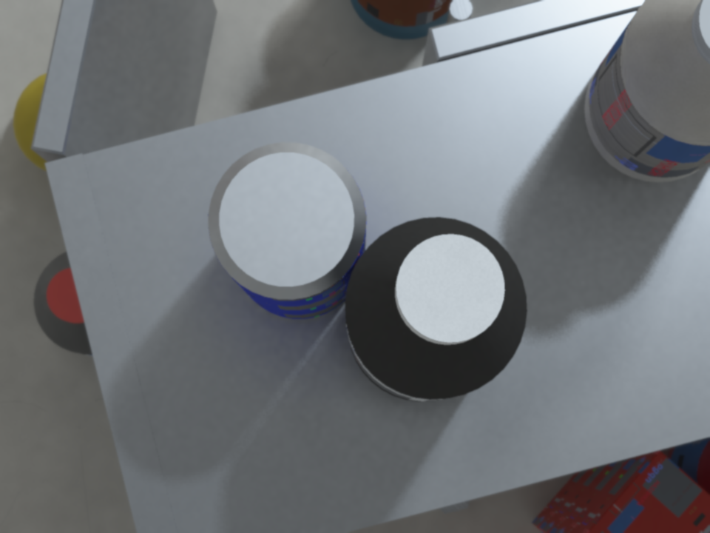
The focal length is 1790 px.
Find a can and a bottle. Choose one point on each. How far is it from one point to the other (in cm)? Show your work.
Can: at (289, 228), depth: about 59.4 cm
Bottle: at (434, 309), depth: about 49.4 cm
Gap across the image: about 5.0 cm
Depth gap = 59.4 - 49.4 = 10.0 cm
Straight-line distance = sqrt(gap across the image^2 + depth gap^2) = sqrt(5.0^2 + 10.0^2) = 11.2 cm
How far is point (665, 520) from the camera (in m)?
0.91
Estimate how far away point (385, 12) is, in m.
1.09
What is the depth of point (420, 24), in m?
1.11
